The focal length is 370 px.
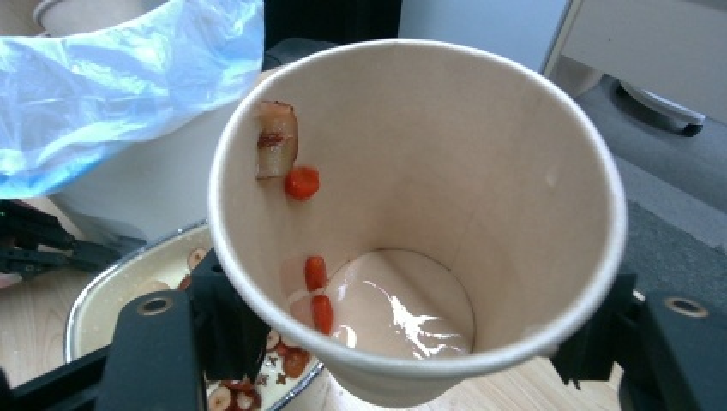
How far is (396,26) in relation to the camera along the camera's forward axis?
1.606 m

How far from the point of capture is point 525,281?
9.4 cm

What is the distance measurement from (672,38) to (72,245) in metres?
1.463

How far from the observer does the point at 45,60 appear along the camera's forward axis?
21.0cm

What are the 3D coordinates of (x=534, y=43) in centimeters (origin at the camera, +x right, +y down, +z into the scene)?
(64.0, -60.3, 138.1)

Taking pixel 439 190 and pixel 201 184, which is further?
pixel 201 184

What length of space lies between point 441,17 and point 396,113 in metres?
1.779

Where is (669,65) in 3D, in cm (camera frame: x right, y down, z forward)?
(91.4, -41.5, 110.1)

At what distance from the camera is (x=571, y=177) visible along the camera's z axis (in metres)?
0.078

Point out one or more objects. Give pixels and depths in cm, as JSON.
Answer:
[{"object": "paper cup", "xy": [420, 213], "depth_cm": 15.4}]

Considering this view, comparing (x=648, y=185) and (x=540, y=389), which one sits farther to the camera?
(x=648, y=185)

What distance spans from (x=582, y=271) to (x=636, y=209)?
1.512 m

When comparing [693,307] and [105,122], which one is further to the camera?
[105,122]

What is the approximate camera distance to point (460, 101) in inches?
3.83

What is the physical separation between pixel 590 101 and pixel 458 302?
6.321ft

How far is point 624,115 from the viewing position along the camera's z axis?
1645mm

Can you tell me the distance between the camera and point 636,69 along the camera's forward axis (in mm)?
1173

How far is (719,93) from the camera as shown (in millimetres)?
1043
